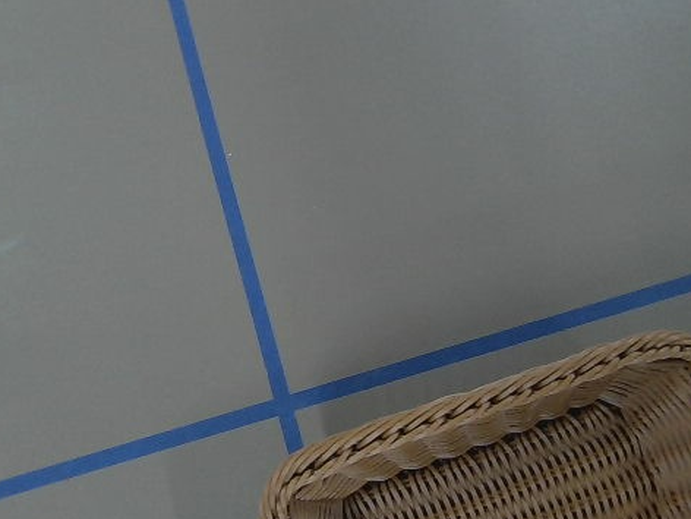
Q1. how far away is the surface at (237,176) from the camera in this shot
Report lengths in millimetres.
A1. About 429mm.

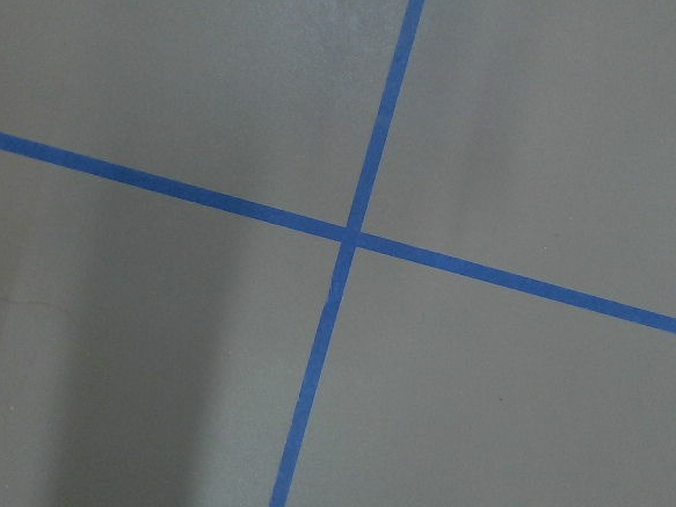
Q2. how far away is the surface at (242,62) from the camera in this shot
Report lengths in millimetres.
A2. About 336mm.

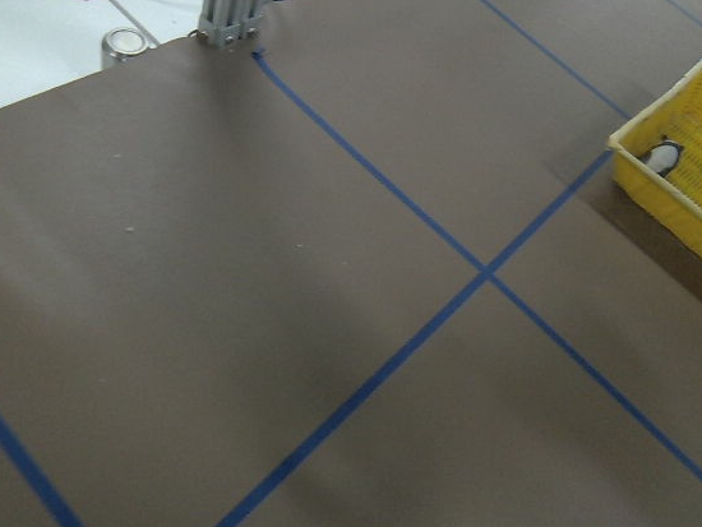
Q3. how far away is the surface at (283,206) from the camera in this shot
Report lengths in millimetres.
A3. About 554mm.

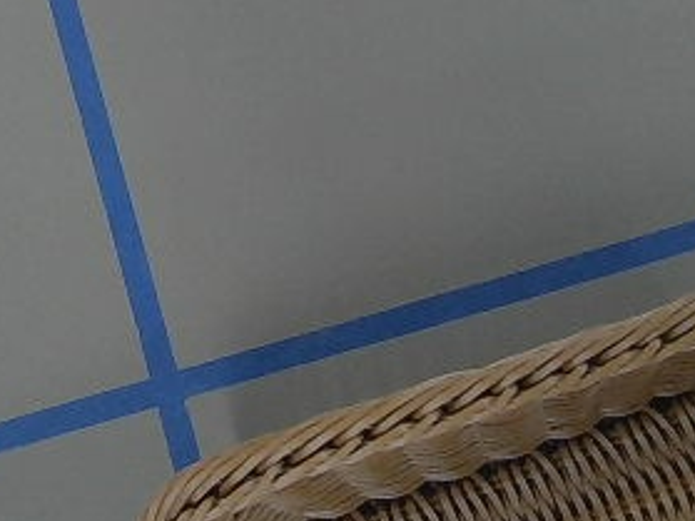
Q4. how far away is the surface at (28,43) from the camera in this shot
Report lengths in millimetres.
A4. About 416mm.

